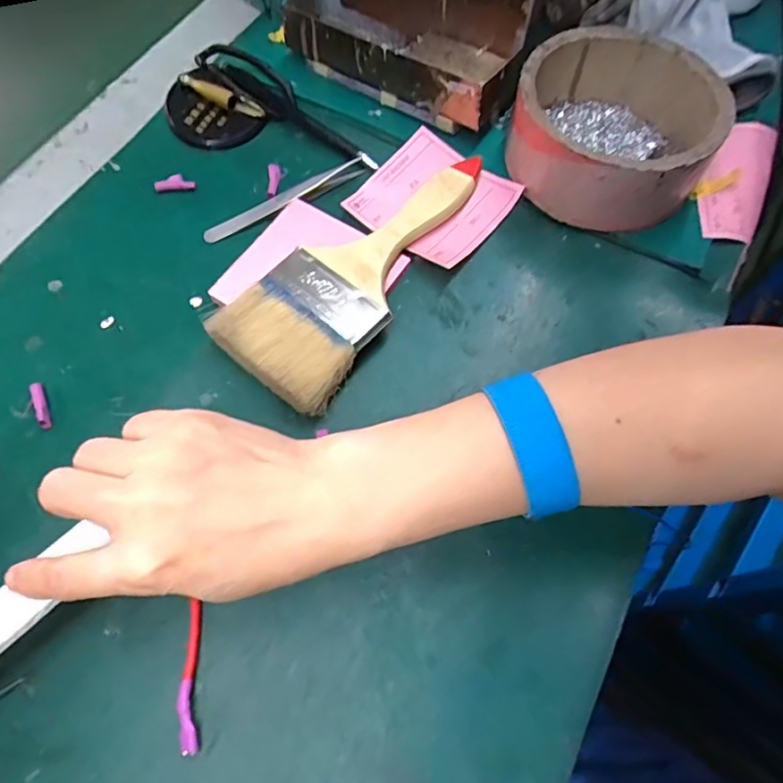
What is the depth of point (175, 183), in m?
0.354
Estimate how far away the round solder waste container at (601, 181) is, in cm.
35.0
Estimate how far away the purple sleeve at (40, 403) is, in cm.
29.4
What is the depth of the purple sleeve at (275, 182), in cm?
36.0
